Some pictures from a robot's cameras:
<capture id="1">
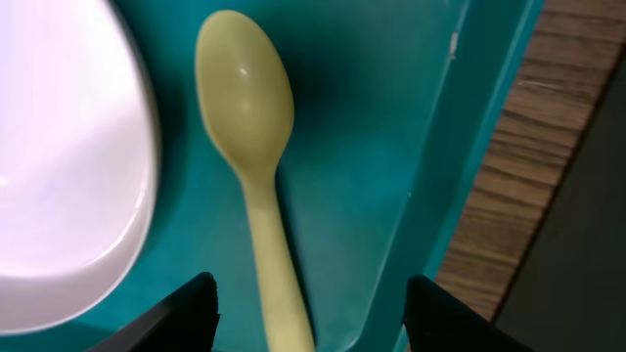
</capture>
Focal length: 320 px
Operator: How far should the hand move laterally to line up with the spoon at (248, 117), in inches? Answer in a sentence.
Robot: To line the gripper up with the spoon at (248, 117), it needs to move 0.8 in to the left.
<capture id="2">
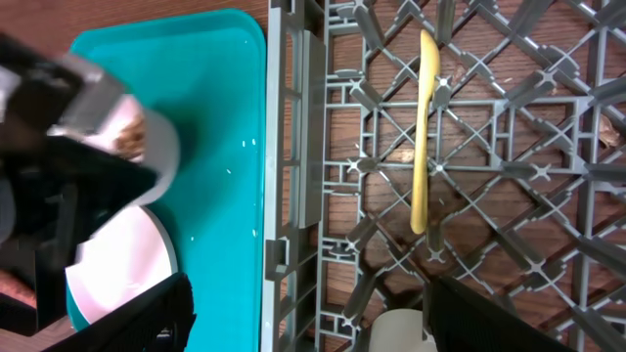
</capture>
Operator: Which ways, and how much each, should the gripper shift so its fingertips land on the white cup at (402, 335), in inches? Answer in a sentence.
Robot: The move that takes the tool tip to the white cup at (402, 335), in its own frame, is 2.6 in to the right, 5.0 in down and 3.4 in forward.
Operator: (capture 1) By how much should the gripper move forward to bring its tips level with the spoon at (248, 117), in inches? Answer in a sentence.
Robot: The fingertips would come level with the spoon at (248, 117) after a forward move of 1.3 in.
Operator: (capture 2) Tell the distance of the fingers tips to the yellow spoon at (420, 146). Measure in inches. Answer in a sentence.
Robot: The straight-line distance between the gripper tips and the yellow spoon at (420, 146) is 7.2 in.
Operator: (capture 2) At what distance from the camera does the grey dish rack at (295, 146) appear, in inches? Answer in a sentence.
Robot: Looking through the camera, the grey dish rack at (295, 146) is about 10.0 in away.
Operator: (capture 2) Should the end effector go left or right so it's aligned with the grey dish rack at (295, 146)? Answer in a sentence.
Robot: Relative to the gripper, the grey dish rack at (295, 146) is on the left.
